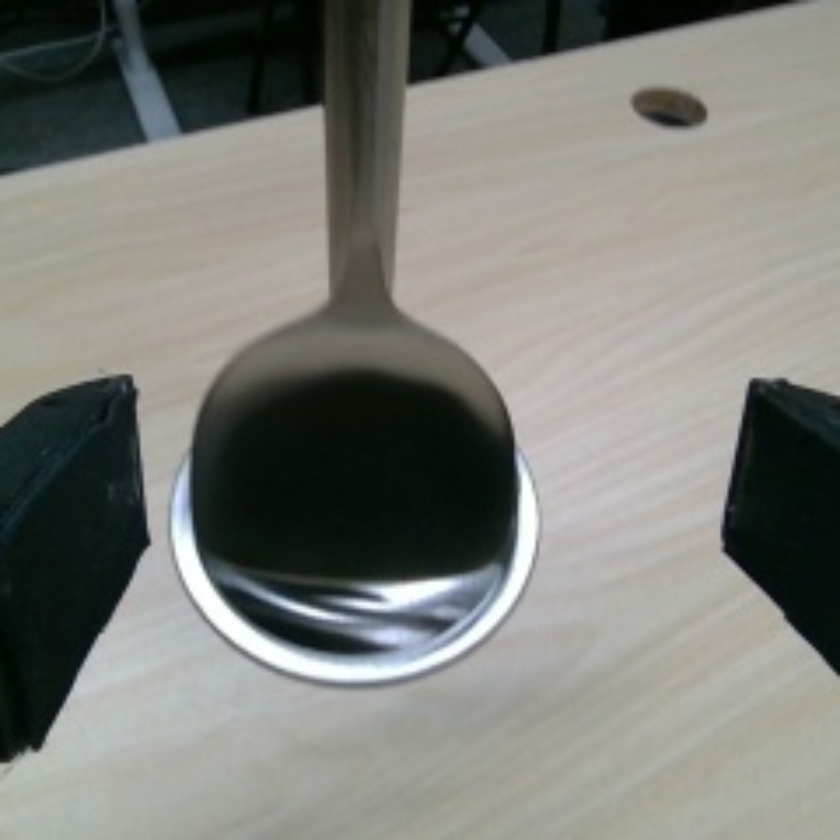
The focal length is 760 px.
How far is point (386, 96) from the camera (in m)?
0.174
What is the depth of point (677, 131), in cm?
48.4
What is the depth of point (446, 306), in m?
0.381
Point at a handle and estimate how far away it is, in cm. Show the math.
Position in the image: (376, 96)
Opposite edges: (327, 152), (397, 152)
Apparent size = 397 - 327 = 70 px
Physical size: about 1.7 cm
Distance from the camera = focal length * physical size / apparent size = 760 * 1.7 / 70 = 18.5 cm
